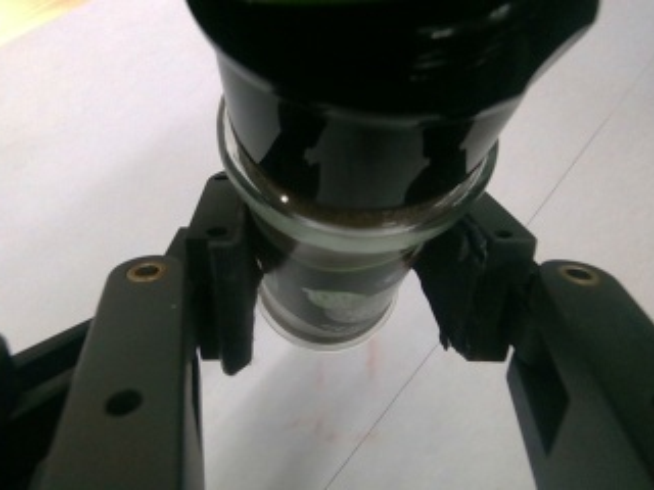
How much distance separates the camera from pixel x=405, y=458, in millimeters?
=> 172 millimeters
Measure pixel x=460, y=382 to pixel x=86, y=72, straight line. Give it in millimeters.
=> 258 millimeters
How much distance separates the camera from pixel x=315, y=386, in millimeters?
=> 181 millimeters
Quick one: depth of pixel x=393, y=439, in millimeters?
=> 174 millimeters
How much more depth does pixel x=86, y=72 have than pixel x=460, y=382, in millimeters?
=> 60 millimeters
How far off is pixel x=9, y=290 from whoever took this picture, in millimeters?
=> 185 millimeters
